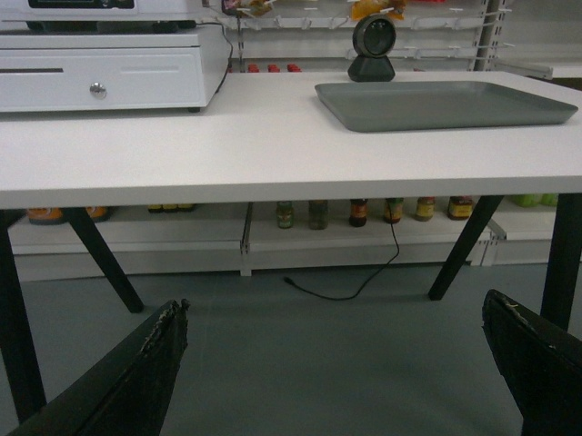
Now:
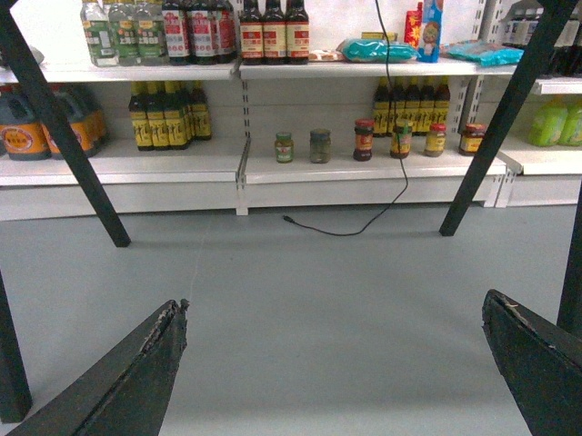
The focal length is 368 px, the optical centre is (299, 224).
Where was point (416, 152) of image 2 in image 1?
[407, 214]
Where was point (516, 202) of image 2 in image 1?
[501, 261]
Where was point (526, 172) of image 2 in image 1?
[508, 238]
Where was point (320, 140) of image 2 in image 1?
[318, 210]
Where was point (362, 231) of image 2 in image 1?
[357, 294]
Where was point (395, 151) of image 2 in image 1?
[387, 217]
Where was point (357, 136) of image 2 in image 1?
[353, 205]
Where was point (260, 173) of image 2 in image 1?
[263, 242]
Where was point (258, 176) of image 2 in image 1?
[261, 244]
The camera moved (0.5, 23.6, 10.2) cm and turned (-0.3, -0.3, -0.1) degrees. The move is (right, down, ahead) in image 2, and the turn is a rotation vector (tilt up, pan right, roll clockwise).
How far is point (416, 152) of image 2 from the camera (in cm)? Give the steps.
In image 1: (407, 214)
Lens distortion: small
With the camera's turn undone = (407, 214) rotated by (0.3, 0.3, 0.1) degrees = (409, 212)
Disparity in y = 212 − 152 = 60 px
Pixels from centre = 212 − 224 = -12 px
Depth = (focal length × move down − pixels from centre × move ahead) ÷ disparity = (368 × 23.6 − (-12) × 10.2) ÷ 60 = (8684.8 − (-122.4)) ÷ 60 = 8807.2 ÷ 60 = 146.8 cm
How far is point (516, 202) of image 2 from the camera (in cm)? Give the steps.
In image 1: (501, 261)
Lens distortion: small
With the camera's turn undone = (501, 261) rotated by (0.3, 0.3, 0.1) degrees = (503, 260)
Disparity in y = 260 − 202 = 58 px
Pixels from centre = 260 − 224 = 36 px
Depth = (focal length × move down − pixels from centre × move ahead) ÷ disparity = (368 × 23.6 − 36 × 10.2) ÷ 58 = (8684.8 − 367.2) ÷ 58 = 8317.6 ÷ 58 = 143.4 cm
